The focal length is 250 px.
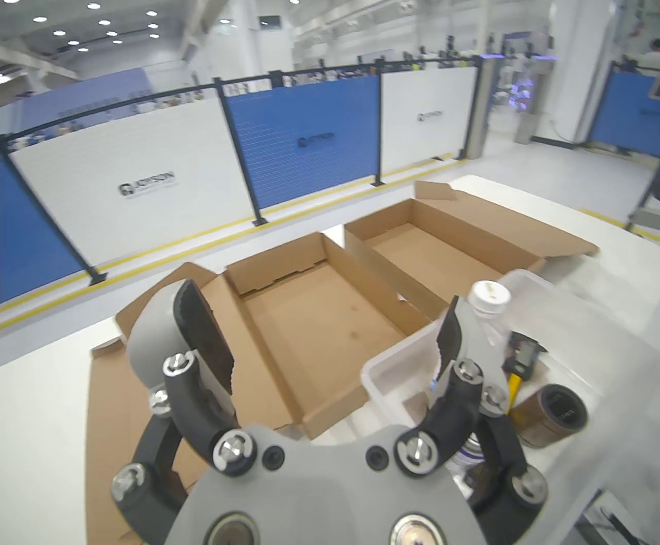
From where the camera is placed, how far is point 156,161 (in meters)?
1.876

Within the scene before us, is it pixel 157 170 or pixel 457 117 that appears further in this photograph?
pixel 457 117

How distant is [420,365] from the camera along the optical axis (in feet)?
1.134

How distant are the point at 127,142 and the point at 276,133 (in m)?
1.150

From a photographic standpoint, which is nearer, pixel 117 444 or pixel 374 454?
pixel 374 454

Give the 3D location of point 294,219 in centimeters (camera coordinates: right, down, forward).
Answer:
(-35.5, -52.9, 249.7)

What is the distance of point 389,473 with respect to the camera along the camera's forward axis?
55 mm

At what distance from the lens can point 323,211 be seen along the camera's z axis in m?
2.574

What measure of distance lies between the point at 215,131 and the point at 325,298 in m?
2.120

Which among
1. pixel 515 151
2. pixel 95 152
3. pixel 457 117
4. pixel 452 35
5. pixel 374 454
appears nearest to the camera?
pixel 374 454

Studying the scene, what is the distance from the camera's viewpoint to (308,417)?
255 mm

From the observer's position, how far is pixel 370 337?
401 mm

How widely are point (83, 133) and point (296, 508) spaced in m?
2.506

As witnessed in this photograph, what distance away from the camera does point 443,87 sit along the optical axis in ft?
8.913

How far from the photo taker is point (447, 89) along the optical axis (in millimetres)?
2753

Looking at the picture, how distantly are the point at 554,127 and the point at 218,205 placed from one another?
15.015ft

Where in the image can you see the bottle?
(484, 309)

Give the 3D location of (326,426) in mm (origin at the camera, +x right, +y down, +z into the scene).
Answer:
(-4, 189, 292)
